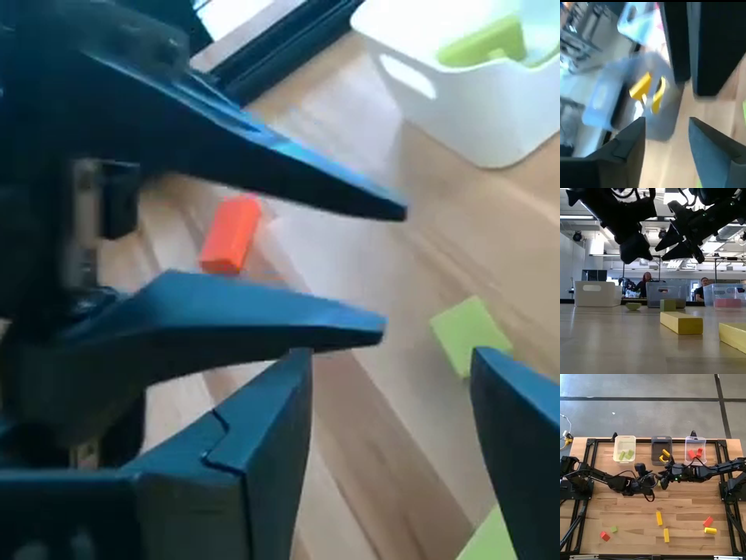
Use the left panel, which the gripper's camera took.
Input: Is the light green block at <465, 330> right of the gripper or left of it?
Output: right
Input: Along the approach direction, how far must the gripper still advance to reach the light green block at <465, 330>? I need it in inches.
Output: 5.8 in
